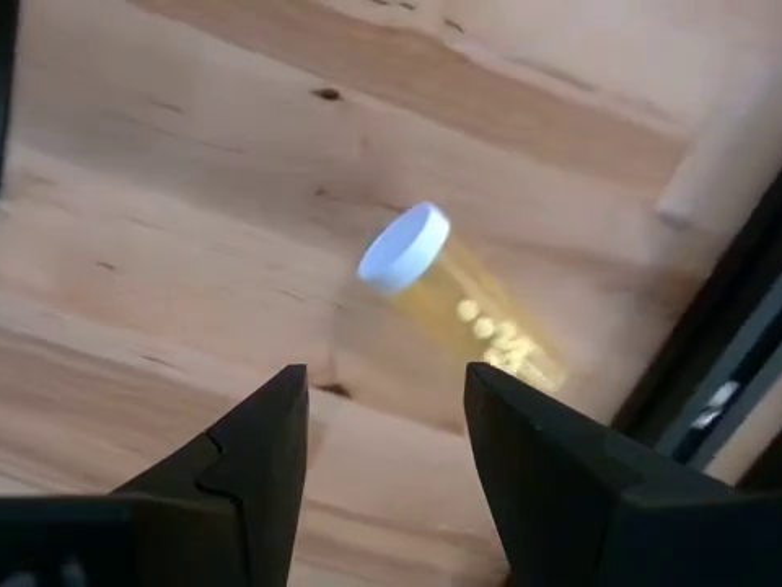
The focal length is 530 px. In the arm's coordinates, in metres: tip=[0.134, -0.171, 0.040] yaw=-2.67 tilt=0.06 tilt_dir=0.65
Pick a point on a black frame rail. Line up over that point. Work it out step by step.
Black frame rail: pixel (758, 278)
Spot straight below the gripper: (388, 292)
Offset right in the image ≈ 0.099 m
Offset up in the image ≈ 0.010 m
Image right, in the arm's axes = (cos(yaw), sin(yaw)) = (cos(-2.67), sin(-2.67)) = (-0.891, -0.454)
Image up, in the arm's axes = (-sin(yaw), cos(yaw)) = (0.454, -0.891)
Move = offset right × image right + offset up × image up = 0.099 × (-0.891, -0.454) + 0.010 × (0.454, -0.891) = (-0.084, -0.054) m
Target = tip + move = (0.134, -0.171) + (-0.084, -0.054) = (0.050, -0.225) m
Length of the move = √((-0.084)² + (-0.054)²) = 0.100 m
Lined up already (within 0.02 m)? 0.100 ≥ 0.02, so no
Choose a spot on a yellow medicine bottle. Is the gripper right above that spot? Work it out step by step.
Yellow medicine bottle: pixel (458, 304)
Spot straight below the gripper: (388, 292)
Offset right in the image ≈ 0.021 m
Offset up in the image ≈ -0.004 m
Image right, in the arm's axes = (cos(yaw), sin(yaw)) = (cos(-2.67), sin(-2.67)) = (-0.891, -0.454)
Image up, in the arm's axes = (-sin(yaw), cos(yaw)) = (0.454, -0.891)
Move = offset right × image right + offset up × image up = 0.021 × (-0.891, -0.454) + (-0.004) × (0.454, -0.891) = (-0.021, -0.006) m
Target = tip + move = (0.134, -0.171) + (-0.021, -0.006) = (0.113, -0.177) m
Length of the move = √((-0.021)² + (-0.006)²) = 0.022 m
Lined up (within 0.02 m)? 0.022 ≥ 0.02, so no
